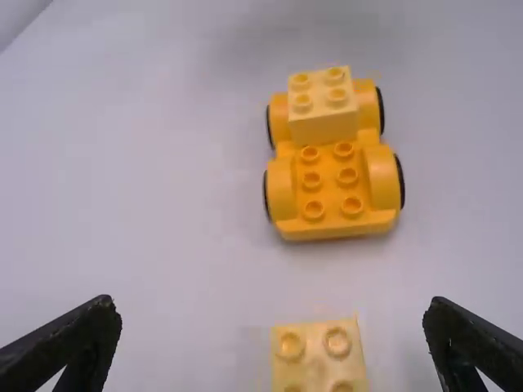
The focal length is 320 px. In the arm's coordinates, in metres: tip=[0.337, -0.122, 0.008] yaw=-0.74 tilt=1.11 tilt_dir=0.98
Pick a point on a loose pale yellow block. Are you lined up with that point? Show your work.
Loose pale yellow block: at (315, 359)
Where the gripper would land, going straight down: (289, 333)
Gap right in the picture: about 0.008 m
Gap up in the picture: about -0.009 m
Picture right, in the arm's axes = (cos(yaw), sin(yaw)) = (cos(-0.74), sin(-0.74)) = (0.738, -0.674)
Picture up, in the arm's axes = (-sin(yaw), cos(yaw)) = (0.674, 0.738)
Move = gap right * picture right + gap up * picture up = 0.008 * (0.738, -0.674) + (-0.009) * (0.674, 0.738) = (0.000, -0.012) m
Goal = tip + move = (0.337, -0.122) + (0.000, -0.012) = (0.337, -0.134) m
Distance to move = sqrt(0.000^2 + (-0.012)^2) = 0.012 m
Lined up (within 0.02 m)? 0.012 < 0.02, so yes
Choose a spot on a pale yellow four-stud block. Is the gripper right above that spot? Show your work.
Pale yellow four-stud block: at (324, 122)
Where the gripper would land, going straight down: (289, 333)
Gap right in the picture: about 0.024 m
Gap up in the picture: about 0.088 m
Picture right, in the arm's axes = (cos(yaw), sin(yaw)) = (cos(-0.74), sin(-0.74)) = (0.738, -0.674)
Picture up, in the arm's axes = (-sin(yaw), cos(yaw)) = (0.674, 0.738)
Move = gap right * picture right + gap up * picture up = 0.024 * (0.738, -0.674) + 0.088 * (0.674, 0.738) = (0.077, 0.049) m
Goal = tip + move = (0.337, -0.122) + (0.077, 0.049) = (0.414, -0.073) m
Distance to move = sqrt(0.077^2 + 0.049^2) = 0.091 m
Lined up (within 0.02 m)? 0.091 >= 0.02, so no
